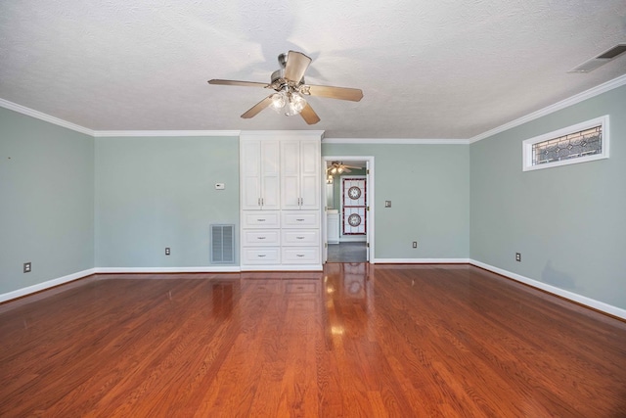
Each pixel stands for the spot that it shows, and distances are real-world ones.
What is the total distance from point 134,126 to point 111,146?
2.24 ft

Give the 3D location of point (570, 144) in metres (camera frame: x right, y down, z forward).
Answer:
(3.09, -0.77, 3.17)

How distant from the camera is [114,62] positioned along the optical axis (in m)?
2.25

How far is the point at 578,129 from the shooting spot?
9.95 feet

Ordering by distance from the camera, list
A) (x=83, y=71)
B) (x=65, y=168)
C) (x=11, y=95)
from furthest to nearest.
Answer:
(x=65, y=168) > (x=11, y=95) > (x=83, y=71)

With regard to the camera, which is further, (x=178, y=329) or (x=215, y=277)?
(x=215, y=277)

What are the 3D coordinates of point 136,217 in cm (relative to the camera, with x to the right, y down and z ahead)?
(-297, 15, 444)

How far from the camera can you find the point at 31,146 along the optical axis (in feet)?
11.2

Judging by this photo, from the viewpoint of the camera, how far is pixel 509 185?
4.07 m

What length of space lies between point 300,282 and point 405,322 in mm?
1708

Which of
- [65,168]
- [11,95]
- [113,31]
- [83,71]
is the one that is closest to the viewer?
[113,31]

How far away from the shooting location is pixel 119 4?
162 cm

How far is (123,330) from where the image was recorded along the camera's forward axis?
94.5 inches

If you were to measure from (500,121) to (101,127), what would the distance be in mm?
6136

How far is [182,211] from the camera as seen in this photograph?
14.7 feet

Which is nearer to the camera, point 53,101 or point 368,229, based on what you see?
point 53,101

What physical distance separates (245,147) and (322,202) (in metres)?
1.60

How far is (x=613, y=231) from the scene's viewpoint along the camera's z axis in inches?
106

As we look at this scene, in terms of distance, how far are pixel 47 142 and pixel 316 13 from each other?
414 centimetres

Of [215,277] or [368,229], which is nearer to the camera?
[215,277]

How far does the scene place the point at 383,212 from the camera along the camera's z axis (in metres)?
5.04

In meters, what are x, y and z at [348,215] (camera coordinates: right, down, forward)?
(1.11, 0.21, 8.23)

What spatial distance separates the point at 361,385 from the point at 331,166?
579 centimetres
